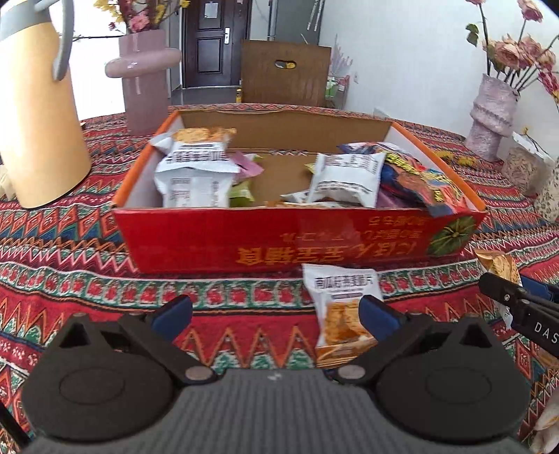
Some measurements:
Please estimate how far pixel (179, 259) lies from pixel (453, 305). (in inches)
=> ~9.4 inches
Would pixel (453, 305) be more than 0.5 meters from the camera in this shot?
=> Nope
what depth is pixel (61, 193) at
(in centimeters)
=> ~26.1 centimeters
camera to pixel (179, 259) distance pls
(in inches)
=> ~7.3 inches
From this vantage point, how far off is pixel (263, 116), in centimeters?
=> ~33.2 centimeters
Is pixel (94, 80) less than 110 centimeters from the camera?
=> Nope
